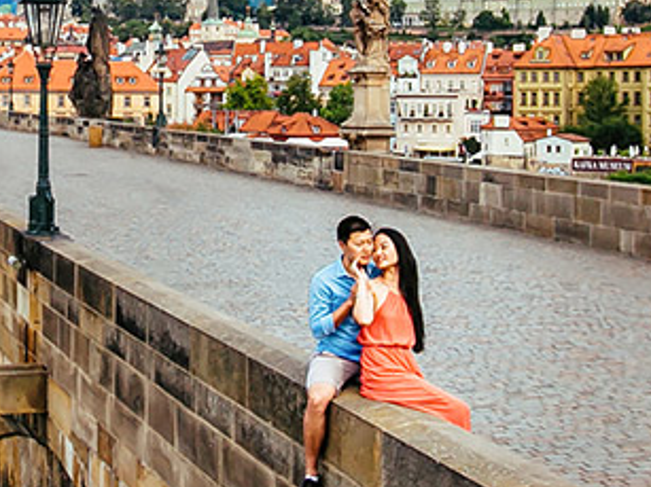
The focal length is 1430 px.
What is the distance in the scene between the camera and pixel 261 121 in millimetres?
74089

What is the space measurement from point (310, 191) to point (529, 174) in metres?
4.79

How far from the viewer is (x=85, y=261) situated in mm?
6928

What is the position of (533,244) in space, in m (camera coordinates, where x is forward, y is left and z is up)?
(12.07, -1.72, -0.01)

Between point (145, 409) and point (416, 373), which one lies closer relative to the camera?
point (416, 373)

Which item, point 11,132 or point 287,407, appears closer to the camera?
point 287,407

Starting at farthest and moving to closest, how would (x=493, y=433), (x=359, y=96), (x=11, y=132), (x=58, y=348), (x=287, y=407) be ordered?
(x=11, y=132), (x=359, y=96), (x=58, y=348), (x=493, y=433), (x=287, y=407)

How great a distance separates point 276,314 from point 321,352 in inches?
147

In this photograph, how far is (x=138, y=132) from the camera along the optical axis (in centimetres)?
2763

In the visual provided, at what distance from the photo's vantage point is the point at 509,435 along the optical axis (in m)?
5.58

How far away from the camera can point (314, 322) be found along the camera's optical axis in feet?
14.5

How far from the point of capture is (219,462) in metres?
5.03

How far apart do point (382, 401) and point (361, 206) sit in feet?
37.1

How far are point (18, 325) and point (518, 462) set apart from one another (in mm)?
5235

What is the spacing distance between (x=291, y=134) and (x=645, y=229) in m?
56.2

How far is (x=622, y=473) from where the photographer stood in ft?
16.5

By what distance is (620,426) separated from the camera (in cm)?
569

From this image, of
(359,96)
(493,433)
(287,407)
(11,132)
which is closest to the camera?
(287,407)

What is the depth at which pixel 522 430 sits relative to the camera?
5.65 m

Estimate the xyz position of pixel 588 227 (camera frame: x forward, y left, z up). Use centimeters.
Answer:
(1197, -216, 13)

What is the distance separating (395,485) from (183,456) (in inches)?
66.4

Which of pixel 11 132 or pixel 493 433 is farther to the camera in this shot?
pixel 11 132

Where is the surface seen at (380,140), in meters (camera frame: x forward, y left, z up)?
(18.93, -0.72, 1.36)
